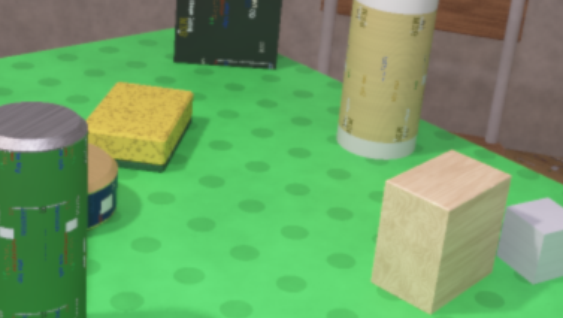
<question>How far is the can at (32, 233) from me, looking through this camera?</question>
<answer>18.7 inches</answer>
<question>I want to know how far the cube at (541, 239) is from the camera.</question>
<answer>24.1 inches</answer>
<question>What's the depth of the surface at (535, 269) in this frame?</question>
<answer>24.5 inches</answer>
